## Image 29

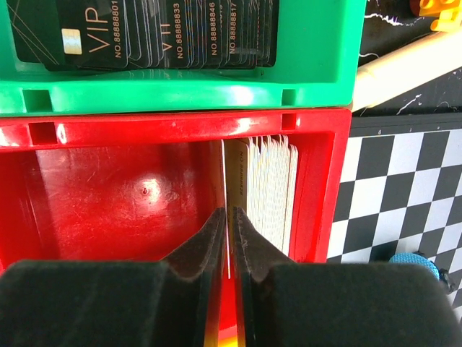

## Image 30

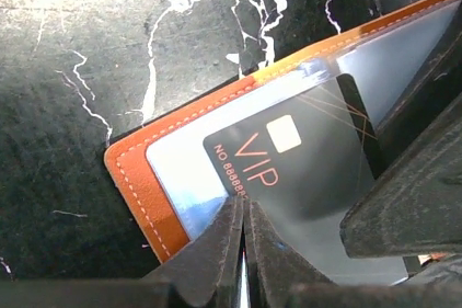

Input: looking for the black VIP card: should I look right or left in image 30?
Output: right
